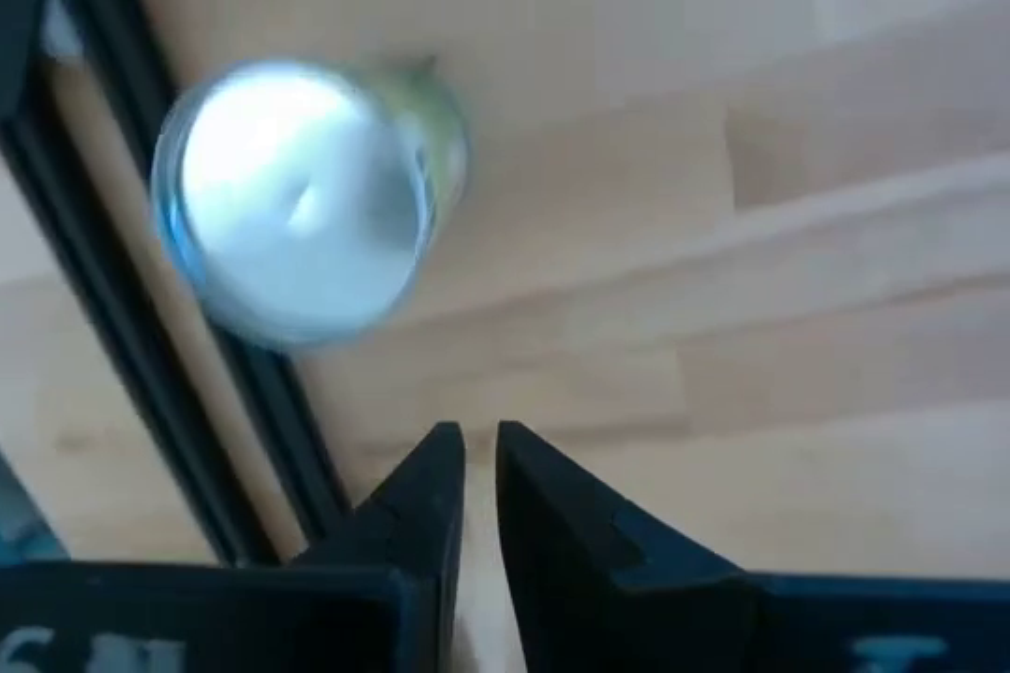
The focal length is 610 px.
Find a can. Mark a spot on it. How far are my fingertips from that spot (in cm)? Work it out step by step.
Where the fingertips would meet: at (476, 447), depth ≈ 11.0 cm
Can: at (313, 152), depth ≈ 13.5 cm
Ahead = object depth − fingertip depth = 13.5 − 11.0 = 2.5 cm
Right of the fingertips ≈ -3.4 cm
Down from the fingertips ≈ -6.1 cm
Distance = √(ahead² + right² + down²) = √(2.5² + (-3.4)² + (-6.1)²) = 7.4 cm
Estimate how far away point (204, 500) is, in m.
0.301
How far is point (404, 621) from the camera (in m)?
0.035
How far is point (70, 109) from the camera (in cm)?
24.0
